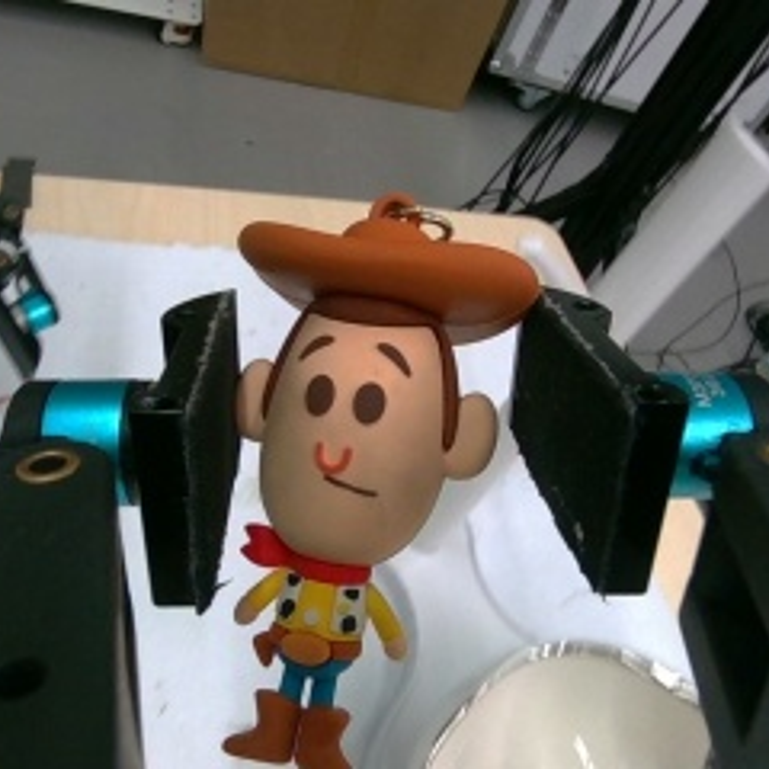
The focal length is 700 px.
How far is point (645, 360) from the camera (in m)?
1.623
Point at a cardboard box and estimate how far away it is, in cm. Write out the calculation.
Location: (392, 49)
Opposite edges: (203, 54), (485, 54)
Size in the image = 485 - 203 = 282 px
Actual size ≈ 74.9 cm
Distance = focal length × actual size / size in the image = 700 × 74.9 / 282 = 185.9 cm
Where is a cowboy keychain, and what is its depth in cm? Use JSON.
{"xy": [360, 418], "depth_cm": 9.5}
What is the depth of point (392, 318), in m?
0.099
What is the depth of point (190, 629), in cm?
32.1
